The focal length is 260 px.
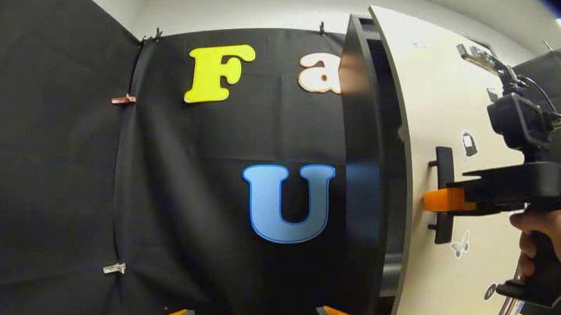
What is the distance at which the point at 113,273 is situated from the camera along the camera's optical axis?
0.67 meters

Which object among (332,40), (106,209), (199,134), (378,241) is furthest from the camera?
(332,40)

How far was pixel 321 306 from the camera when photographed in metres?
0.78

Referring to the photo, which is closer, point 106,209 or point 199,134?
point 106,209

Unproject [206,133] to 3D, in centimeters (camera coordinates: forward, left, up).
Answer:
(91.3, 27.4, 10.9)

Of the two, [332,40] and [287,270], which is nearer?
[287,270]

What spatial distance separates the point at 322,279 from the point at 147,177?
79.4cm

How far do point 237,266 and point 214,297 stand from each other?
0.18 metres

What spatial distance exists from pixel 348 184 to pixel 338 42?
0.78 metres

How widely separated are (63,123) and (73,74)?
19.9 cm

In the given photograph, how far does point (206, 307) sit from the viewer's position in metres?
0.78

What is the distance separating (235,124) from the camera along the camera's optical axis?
0.93 meters

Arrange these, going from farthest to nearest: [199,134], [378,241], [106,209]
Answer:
[199,134], [106,209], [378,241]

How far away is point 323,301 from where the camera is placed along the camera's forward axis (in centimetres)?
78.5

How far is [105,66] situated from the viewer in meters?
0.73

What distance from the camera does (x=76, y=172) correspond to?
59.6 centimetres

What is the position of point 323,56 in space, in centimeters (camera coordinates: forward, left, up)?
(101.9, -19.7, 51.1)

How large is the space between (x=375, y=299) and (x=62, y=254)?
0.83 m

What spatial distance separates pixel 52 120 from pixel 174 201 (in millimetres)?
554

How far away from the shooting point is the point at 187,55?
0.98 meters

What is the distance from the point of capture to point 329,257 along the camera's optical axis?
823mm

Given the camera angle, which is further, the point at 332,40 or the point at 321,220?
the point at 332,40

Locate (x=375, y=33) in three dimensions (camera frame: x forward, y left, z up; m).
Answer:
(0.487, -0.226, 0.335)
